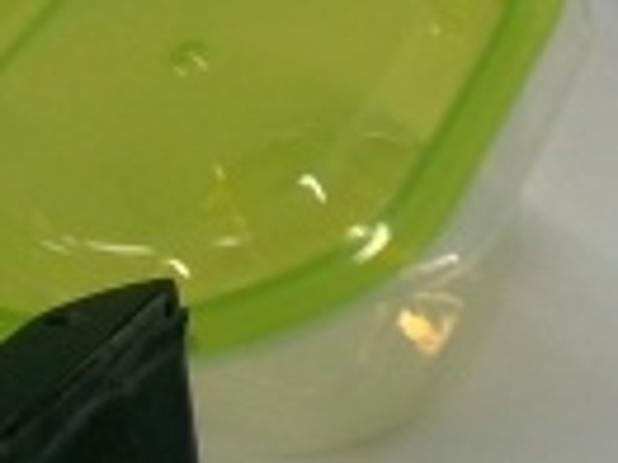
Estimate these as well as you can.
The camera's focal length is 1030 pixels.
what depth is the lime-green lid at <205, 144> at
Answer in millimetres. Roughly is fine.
Around 152 millimeters
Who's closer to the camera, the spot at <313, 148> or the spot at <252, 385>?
The spot at <313, 148>
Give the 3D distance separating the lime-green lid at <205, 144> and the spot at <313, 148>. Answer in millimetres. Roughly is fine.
Around 16 millimeters
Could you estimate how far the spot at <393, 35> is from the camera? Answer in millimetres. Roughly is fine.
Around 154 millimeters
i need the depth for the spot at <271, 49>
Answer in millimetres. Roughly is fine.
Around 160 millimeters
